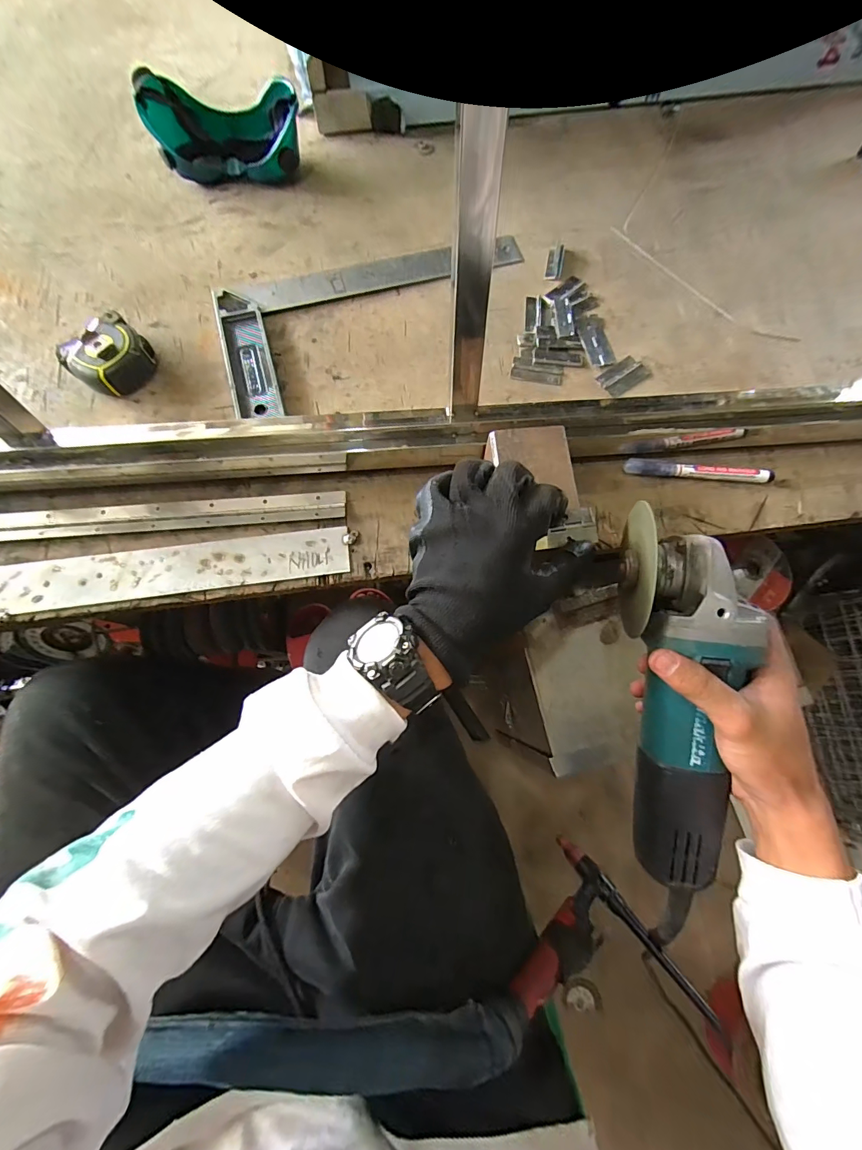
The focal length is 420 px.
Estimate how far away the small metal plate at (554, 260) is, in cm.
48.8
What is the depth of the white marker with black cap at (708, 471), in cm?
40.5
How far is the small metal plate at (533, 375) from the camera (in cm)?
44.5
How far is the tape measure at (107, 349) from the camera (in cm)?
42.7
